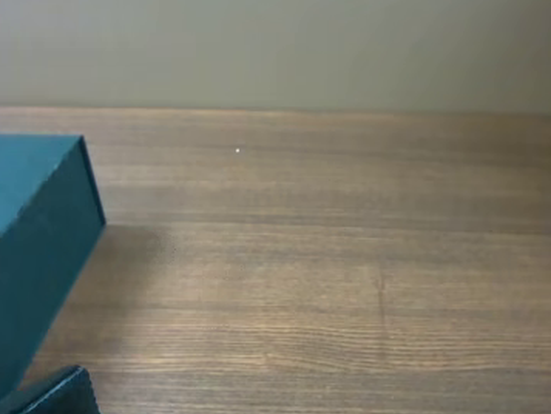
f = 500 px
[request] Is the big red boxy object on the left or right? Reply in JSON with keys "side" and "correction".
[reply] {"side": "left", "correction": "The boxy object is dark teal, not red."}
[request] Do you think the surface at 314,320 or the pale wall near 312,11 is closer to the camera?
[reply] surface at 314,320
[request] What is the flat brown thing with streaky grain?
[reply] A wood-grain surface, like a tabletop
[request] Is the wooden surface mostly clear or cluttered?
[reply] Mostly clear
